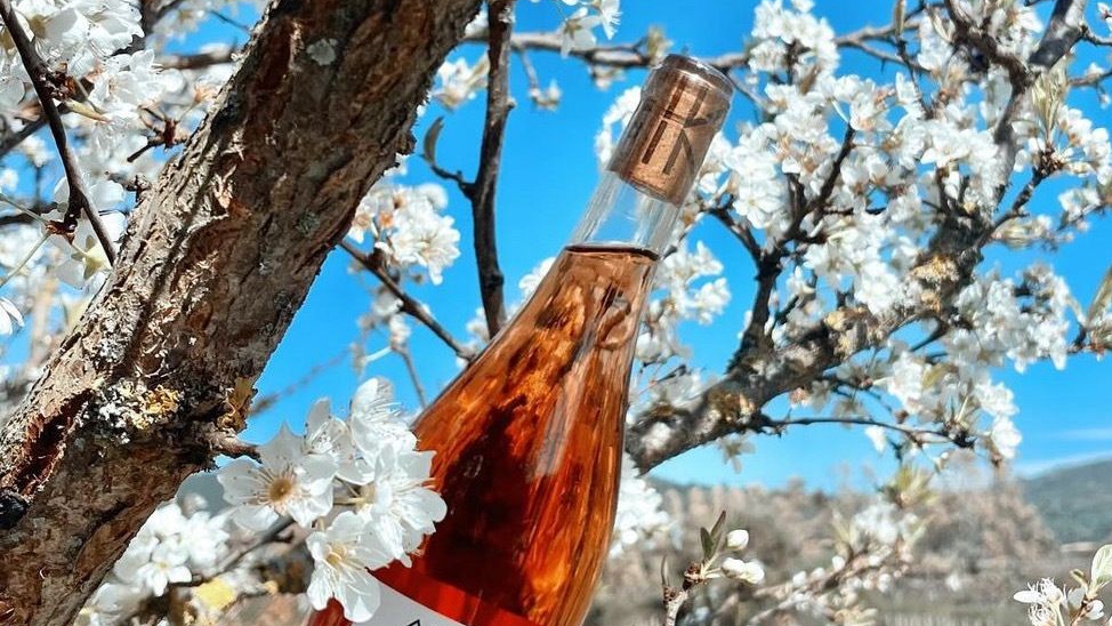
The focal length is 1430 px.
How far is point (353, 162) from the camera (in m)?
0.27
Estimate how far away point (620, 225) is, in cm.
51.8
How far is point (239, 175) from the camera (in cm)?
27.0
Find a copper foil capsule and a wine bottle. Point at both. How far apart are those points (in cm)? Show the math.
Copper foil capsule: at (673, 127), depth ≈ 48.4 cm
Wine bottle: at (478, 556), depth ≈ 43.0 cm
Offset across the image ≈ 14.2 cm
Depth offset = 48.4 − 43.0 = 5.4 cm
Distance = √(offset across the image² + depth offset²) = √(14.2² + 5.4²) = 15.2 cm
